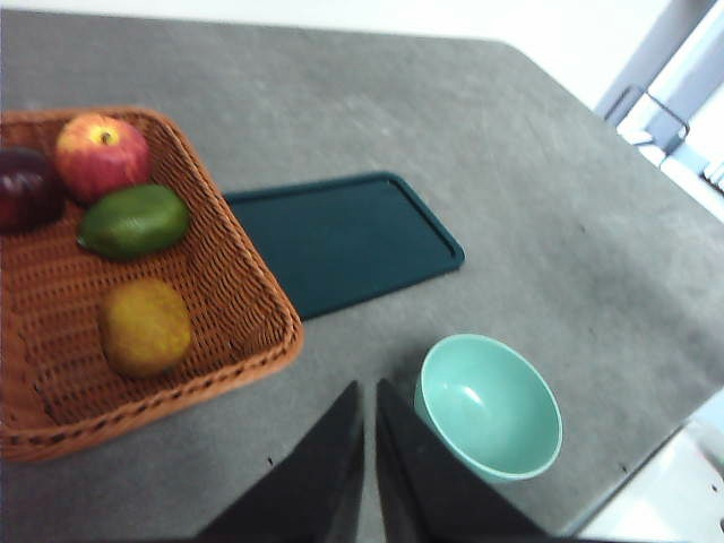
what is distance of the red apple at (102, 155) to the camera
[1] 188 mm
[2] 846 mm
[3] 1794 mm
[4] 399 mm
4
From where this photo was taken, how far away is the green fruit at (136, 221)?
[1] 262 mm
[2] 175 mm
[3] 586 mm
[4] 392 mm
4
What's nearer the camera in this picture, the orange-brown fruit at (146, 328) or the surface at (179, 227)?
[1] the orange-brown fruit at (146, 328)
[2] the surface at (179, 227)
1
